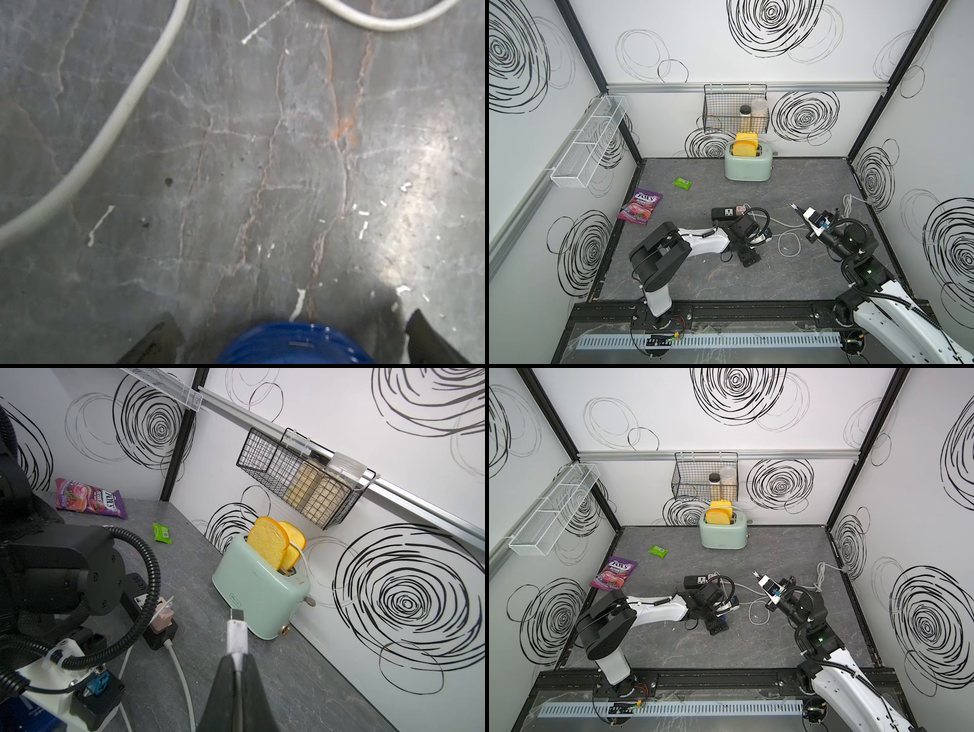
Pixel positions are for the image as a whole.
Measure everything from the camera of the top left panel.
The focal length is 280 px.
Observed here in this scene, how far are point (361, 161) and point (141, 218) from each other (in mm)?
80

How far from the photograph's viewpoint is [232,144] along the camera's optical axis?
100mm

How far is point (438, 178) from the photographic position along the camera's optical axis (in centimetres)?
9.0

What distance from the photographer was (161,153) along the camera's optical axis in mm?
104

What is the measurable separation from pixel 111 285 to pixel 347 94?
0.104 metres

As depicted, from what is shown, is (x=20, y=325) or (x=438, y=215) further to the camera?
(x=20, y=325)

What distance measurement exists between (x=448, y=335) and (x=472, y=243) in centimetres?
3.3

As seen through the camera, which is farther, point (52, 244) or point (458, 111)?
point (52, 244)

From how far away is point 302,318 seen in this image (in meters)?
0.098

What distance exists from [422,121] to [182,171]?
0.087 m

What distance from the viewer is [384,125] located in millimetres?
93

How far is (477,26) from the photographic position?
0.286 ft

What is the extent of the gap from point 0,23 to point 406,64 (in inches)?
5.58

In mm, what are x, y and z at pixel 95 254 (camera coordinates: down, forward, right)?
(23, 107, -49)

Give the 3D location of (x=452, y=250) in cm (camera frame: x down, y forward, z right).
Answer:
(2.3, 9.0, 7.6)

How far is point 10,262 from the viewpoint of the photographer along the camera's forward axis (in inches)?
4.38

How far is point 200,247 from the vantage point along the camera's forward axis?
0.336ft

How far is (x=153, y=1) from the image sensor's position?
0.103 meters

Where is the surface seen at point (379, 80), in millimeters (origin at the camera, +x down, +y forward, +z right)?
(-34, 93, 49)

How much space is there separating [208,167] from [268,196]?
2.3 centimetres
